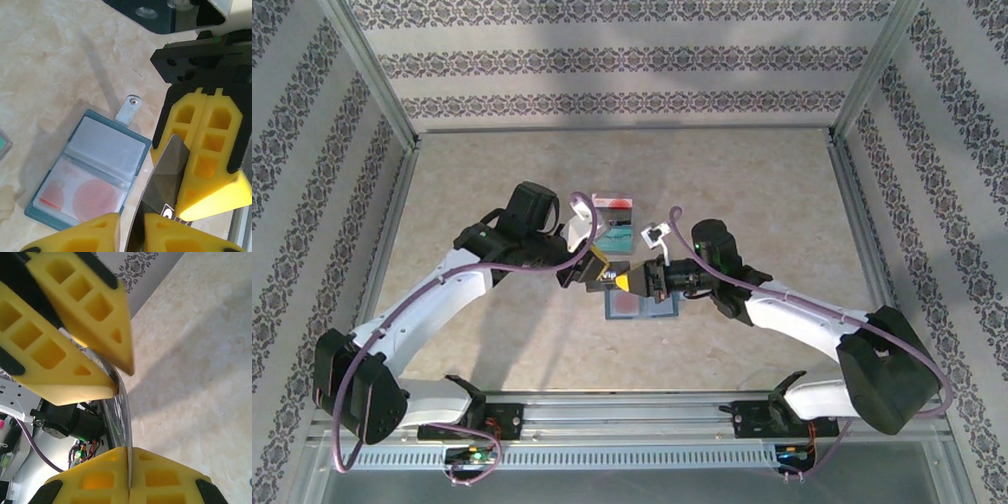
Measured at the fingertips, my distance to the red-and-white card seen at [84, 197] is 0.189 meters.
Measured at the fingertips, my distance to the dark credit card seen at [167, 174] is 0.027 meters.
